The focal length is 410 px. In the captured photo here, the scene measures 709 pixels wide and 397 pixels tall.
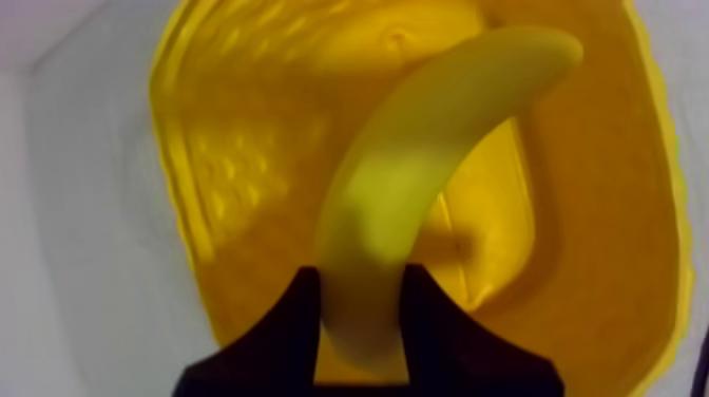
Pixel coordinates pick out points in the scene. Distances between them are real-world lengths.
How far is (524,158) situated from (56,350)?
1.644 ft

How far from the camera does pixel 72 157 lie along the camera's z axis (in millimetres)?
313

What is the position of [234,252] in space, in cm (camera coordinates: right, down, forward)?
(-5.8, 2.5, 19.3)

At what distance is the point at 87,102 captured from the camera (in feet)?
0.983

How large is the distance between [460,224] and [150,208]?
23.0 centimetres

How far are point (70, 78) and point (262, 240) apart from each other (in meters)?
0.276

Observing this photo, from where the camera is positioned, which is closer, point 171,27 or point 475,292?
point 171,27

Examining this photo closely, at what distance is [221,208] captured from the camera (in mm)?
188

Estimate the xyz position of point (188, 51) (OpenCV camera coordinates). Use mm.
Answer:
(-75, -68, 165)

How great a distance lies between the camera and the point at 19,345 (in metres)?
0.318

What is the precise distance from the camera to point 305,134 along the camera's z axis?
0.230m

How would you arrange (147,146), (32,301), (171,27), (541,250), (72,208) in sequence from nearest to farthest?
(171,27)
(541,250)
(147,146)
(72,208)
(32,301)

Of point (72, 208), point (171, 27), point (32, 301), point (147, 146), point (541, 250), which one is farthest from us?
point (32, 301)

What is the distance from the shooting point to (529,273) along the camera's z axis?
215 mm

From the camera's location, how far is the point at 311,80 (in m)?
0.228

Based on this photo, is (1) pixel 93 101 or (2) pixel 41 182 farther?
(2) pixel 41 182

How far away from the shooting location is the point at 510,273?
218 millimetres

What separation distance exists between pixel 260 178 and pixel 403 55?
0.347 feet

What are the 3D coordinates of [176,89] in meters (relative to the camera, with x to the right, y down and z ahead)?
(-0.080, -0.051, 0.167)

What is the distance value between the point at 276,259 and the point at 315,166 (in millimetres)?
57

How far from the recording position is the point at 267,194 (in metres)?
0.217

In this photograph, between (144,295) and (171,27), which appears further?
(144,295)

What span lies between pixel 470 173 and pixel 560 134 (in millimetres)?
54
